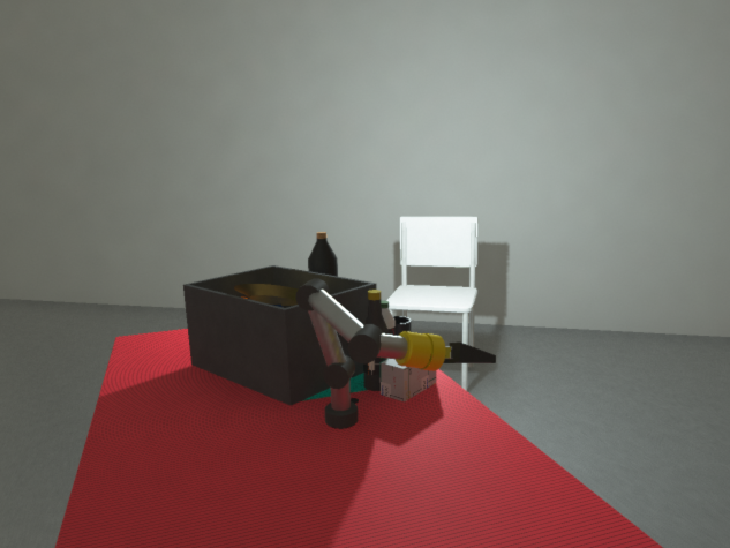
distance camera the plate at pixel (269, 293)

That's 1.39 meters.

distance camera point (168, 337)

That's 1.75 meters.

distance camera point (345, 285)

That's 1.48 meters.

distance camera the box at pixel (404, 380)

That's 1.25 meters.

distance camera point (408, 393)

That's 1.27 meters.

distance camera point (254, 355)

That's 1.31 meters.

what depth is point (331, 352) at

Somewhere near 1.13 meters.

